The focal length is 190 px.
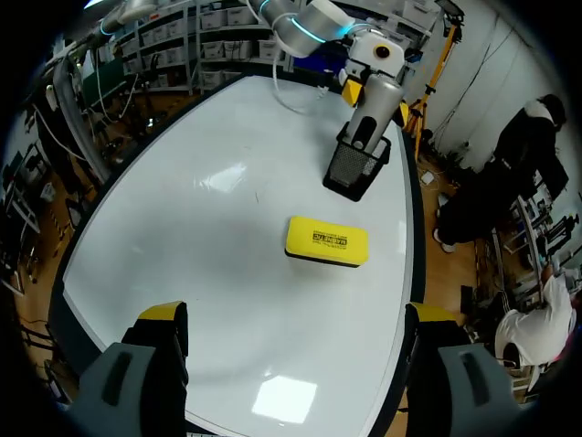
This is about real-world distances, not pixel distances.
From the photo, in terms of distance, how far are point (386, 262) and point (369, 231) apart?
0.185ft

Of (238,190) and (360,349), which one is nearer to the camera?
(360,349)

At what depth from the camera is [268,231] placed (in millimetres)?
268

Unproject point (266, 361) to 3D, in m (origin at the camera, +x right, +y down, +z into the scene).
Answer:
(-0.030, 0.166, 0.179)

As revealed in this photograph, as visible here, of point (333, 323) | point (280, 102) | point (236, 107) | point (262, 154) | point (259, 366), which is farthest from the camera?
point (280, 102)

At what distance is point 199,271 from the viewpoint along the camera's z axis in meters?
0.226

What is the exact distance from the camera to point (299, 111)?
1.503 ft

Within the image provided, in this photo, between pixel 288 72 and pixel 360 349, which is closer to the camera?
pixel 360 349

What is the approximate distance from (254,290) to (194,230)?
0.399 feet

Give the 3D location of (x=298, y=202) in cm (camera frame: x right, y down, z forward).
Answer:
(1.1, -2.5, 30.0)

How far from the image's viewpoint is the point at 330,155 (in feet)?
1.215

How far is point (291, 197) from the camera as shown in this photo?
304 millimetres

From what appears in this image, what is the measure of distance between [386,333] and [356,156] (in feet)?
0.817

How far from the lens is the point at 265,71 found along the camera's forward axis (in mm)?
642

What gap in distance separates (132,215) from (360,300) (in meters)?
0.384

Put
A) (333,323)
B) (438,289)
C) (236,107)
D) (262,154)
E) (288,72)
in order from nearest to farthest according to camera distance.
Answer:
(333,323) → (262,154) → (236,107) → (288,72) → (438,289)

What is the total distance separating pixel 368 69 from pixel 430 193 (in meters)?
1.851

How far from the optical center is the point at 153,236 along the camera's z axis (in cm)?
23.9

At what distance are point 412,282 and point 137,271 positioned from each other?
1.376ft

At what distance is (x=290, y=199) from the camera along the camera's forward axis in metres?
0.301

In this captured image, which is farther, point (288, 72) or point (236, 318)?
point (288, 72)

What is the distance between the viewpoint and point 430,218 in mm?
1377

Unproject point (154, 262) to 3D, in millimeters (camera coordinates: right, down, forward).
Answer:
(-194, 62, 219)
